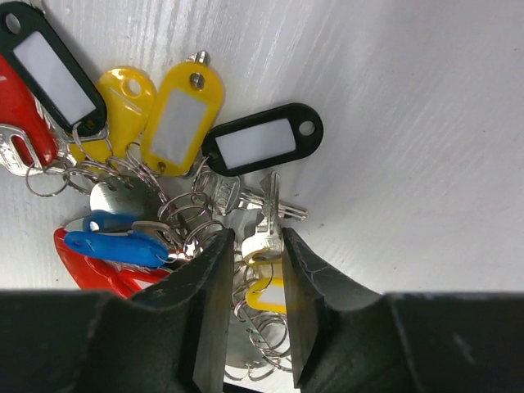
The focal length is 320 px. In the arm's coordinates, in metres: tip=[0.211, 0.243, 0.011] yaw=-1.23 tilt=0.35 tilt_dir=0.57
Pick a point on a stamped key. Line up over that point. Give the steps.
Stamped key: pixel (263, 247)
Going straight down, the gripper lands at: (258, 233)
Gap right in the picture: about 0.003 m
Gap up in the picture: about -0.004 m
Picture right, in the arm's axes = (cos(yaw), sin(yaw)) = (cos(-1.23), sin(-1.23)) = (0.334, -0.942)
Picture up, in the arm's axes = (-sin(yaw), cos(yaw)) = (0.942, 0.334)
Move = gap right * picture right + gap up * picture up = 0.003 * (0.334, -0.942) + (-0.004) * (0.942, 0.334) = (-0.003, -0.004) m
Goal = tip + move = (0.211, 0.243) + (-0.003, -0.004) = (0.208, 0.239) m
Length of the move = sqrt((-0.003)^2 + (-0.004)^2) = 0.005 m
Lined up to begin with (within 0.02 m)? 0.005 < 0.02, so yes
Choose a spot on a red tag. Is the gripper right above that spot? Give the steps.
Red tag: pixel (19, 112)
Going straight down, the gripper lands at: (258, 233)
Gap right in the picture: about -0.094 m
Gap up in the picture: about 0.056 m
Picture right, in the arm's axes = (cos(yaw), sin(yaw)) = (cos(-1.23), sin(-1.23)) = (0.334, -0.942)
Picture up, in the arm's axes = (-sin(yaw), cos(yaw)) = (0.942, 0.334)
Move = gap right * picture right + gap up * picture up = -0.094 * (0.334, -0.942) + 0.056 * (0.942, 0.334) = (0.021, 0.107) m
Goal = tip + move = (0.211, 0.243) + (0.021, 0.107) = (0.232, 0.350) m
Length of the move = sqrt(0.021^2 + 0.107^2) = 0.109 m
Lined up (within 0.02 m)? 0.109 >= 0.02, so no
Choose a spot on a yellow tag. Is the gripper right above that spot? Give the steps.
Yellow tag: pixel (188, 104)
Going straight down, the gripper lands at: (258, 233)
Gap right in the picture: about -0.027 m
Gap up in the picture: about 0.059 m
Picture right, in the arm's axes = (cos(yaw), sin(yaw)) = (cos(-1.23), sin(-1.23)) = (0.334, -0.942)
Picture up, in the arm's axes = (-sin(yaw), cos(yaw)) = (0.942, 0.334)
Move = gap right * picture right + gap up * picture up = -0.027 * (0.334, -0.942) + 0.059 * (0.942, 0.334) = (0.047, 0.045) m
Goal = tip + move = (0.211, 0.243) + (0.047, 0.045) = (0.258, 0.288) m
Length of the move = sqrt(0.047^2 + 0.045^2) = 0.065 m
Lined up (within 0.02 m)? 0.065 >= 0.02, so no
